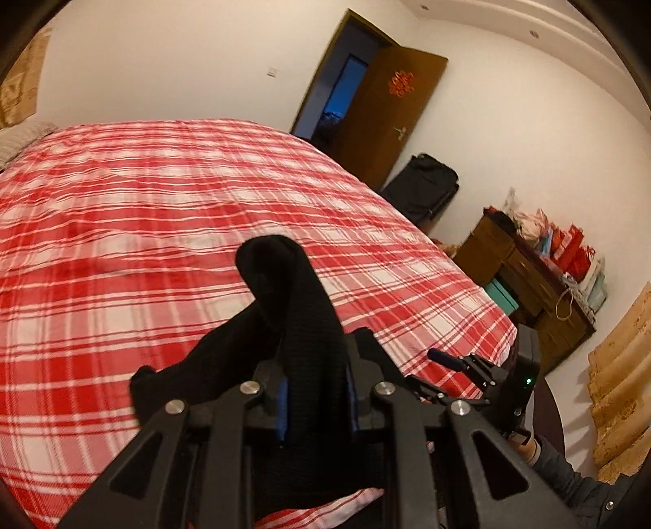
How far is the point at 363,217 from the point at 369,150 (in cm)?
227.1

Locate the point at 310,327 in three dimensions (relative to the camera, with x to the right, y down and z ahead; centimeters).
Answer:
(-0.3, 2.2, 10.7)

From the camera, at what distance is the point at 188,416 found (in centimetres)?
6.3

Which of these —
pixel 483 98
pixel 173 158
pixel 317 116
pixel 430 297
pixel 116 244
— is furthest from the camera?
pixel 317 116

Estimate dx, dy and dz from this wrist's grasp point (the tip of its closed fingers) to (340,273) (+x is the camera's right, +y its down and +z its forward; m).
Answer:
(0.045, -0.042, 0.357)

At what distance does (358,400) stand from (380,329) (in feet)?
1.089

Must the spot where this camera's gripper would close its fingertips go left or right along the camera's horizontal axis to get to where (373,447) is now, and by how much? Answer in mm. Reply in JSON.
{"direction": "right", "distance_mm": 23}

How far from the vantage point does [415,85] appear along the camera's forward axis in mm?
1915

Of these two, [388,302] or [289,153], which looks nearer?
[388,302]

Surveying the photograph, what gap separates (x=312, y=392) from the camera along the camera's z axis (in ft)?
0.300

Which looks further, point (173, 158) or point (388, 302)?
point (173, 158)

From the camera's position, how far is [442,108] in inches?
74.57

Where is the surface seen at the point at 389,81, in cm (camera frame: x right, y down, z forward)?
(82.5, -224.2, 209.6)

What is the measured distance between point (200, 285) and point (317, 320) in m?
0.298

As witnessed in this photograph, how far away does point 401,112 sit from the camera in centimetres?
214.8

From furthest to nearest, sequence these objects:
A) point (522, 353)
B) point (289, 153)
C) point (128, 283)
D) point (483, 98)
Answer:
point (483, 98), point (289, 153), point (128, 283), point (522, 353)

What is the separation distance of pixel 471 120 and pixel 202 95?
2461 mm

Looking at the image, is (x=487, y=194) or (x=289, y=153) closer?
(x=289, y=153)

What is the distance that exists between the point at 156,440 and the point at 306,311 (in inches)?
3.19

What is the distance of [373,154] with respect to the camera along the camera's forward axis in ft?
8.403

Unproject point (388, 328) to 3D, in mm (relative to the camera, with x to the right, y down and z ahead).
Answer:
(118, 86, 397)

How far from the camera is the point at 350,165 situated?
9.344ft

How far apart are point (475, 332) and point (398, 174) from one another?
2297 millimetres

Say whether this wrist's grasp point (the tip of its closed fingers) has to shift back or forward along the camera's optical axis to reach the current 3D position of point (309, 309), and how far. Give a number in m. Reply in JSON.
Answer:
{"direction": "back", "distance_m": 0.019}

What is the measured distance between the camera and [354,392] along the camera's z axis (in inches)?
3.08

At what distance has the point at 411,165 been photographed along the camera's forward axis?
2270 mm

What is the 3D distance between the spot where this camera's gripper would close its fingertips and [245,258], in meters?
0.060
